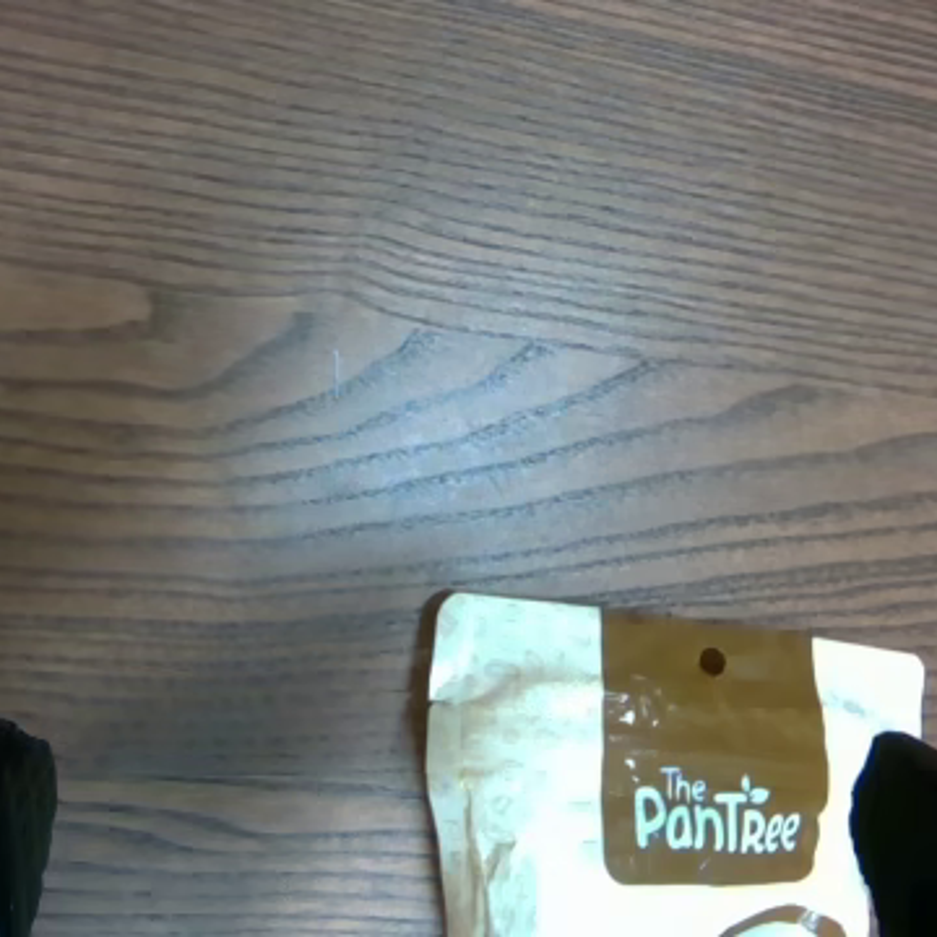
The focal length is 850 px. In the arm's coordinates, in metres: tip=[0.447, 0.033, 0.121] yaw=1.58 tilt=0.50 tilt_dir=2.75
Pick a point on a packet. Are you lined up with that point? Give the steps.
Packet: at (646, 743)
Going straight down, the gripper lands at: (338, 603)
Offset right in the image ≈ 0.076 m
Offset up in the image ≈ -0.034 m
Image right, in the arm's axes = (cos(yaw), sin(yaw)) = (cos(1.58), sin(1.58)) = (-0.009, 1.000)
Image up, in the arm's axes = (-sin(yaw), cos(yaw)) = (-1.000, -0.009)
Move = offset right · image right + offset up · image up = 0.076 · (-0.009, 1.000) + (-0.034) · (-1.000, -0.009) = (0.033, 0.076) m
Goal = tip + move = (0.447, 0.033) + (0.033, 0.076) = (0.480, 0.109) m
Distance to move = √(0.033² + 0.076²) = 0.083 m
Lined up (within 0.02 m)? 0.083 ≥ 0.02, so no
